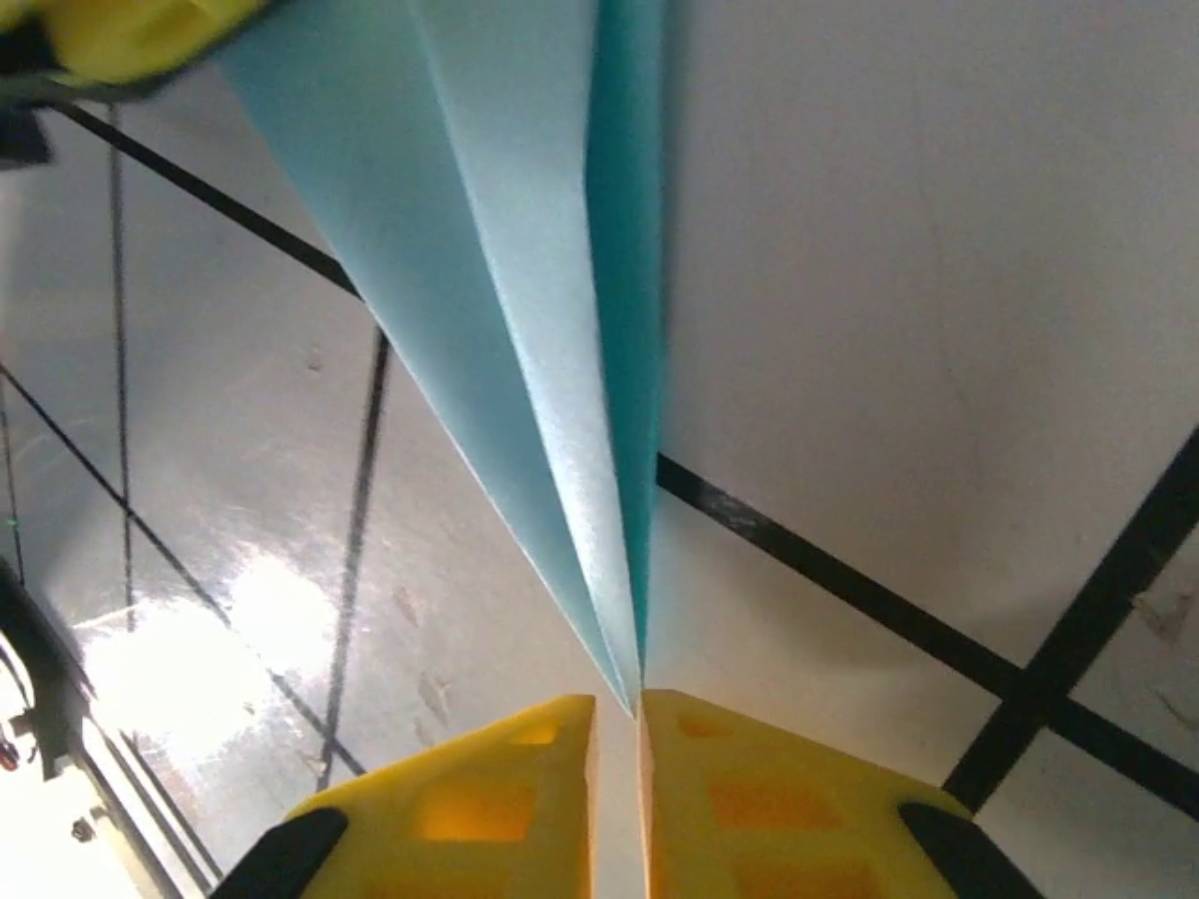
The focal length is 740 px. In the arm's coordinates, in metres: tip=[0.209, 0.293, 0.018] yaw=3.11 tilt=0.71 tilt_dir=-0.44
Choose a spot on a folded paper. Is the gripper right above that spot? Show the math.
Folded paper: at (544, 281)
Spot straight below the gripper: (656, 699)
Offset right in the image ≈ -0.011 m
Offset up in the image ≈ 0.056 m
Image right, in the arm's axes = (cos(yaw), sin(yaw)) = (cos(3.11), sin(3.11)) = (-1.000, 0.032)
Image up, in the arm's axes = (-sin(yaw), cos(yaw)) = (-0.032, -1.000)
Move = offset right · image right + offset up · image up = -0.011 · (-1.000, 0.032) + 0.056 · (-0.032, -1.000) = (0.009, -0.056) m
New position = tip + move = (0.209, 0.293) + (0.009, -0.056) = (0.218, 0.237) m
Distance to move = √(0.009² + (-0.056)²) = 0.057 m
Lined up (within 0.02 m)? 0.057 ≥ 0.02, so no
